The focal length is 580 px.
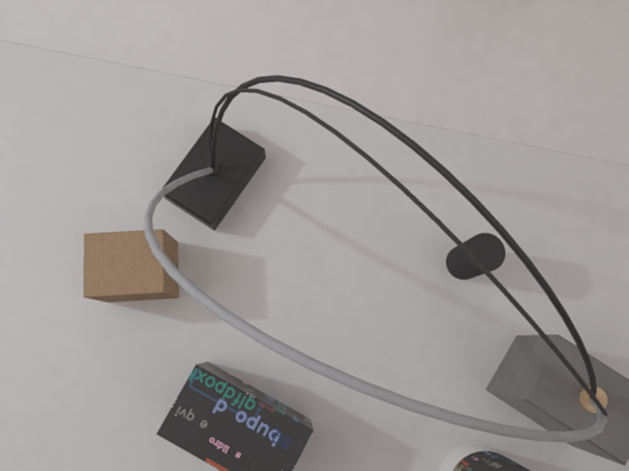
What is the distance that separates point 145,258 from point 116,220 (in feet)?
0.34

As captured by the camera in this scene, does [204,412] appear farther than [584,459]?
No

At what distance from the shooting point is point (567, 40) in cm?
154.3

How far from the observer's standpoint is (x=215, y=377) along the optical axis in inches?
20.79

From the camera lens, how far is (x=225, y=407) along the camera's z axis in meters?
0.52

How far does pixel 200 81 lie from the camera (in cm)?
66.2

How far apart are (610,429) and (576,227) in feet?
0.75

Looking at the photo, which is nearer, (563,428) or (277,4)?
(563,428)

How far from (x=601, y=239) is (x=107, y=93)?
22.80 inches

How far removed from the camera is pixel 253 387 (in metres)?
0.60

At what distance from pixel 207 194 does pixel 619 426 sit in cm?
44.5

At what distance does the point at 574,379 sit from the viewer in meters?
0.51

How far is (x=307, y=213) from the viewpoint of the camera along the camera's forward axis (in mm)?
639

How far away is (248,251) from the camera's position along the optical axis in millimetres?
629

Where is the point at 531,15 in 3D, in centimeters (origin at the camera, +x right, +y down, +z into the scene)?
(58.2, -59.2, 155.3)

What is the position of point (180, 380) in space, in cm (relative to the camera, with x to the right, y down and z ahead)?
(-13.9, 15.1, 60.2)

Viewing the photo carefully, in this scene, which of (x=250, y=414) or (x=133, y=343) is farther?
(x=133, y=343)
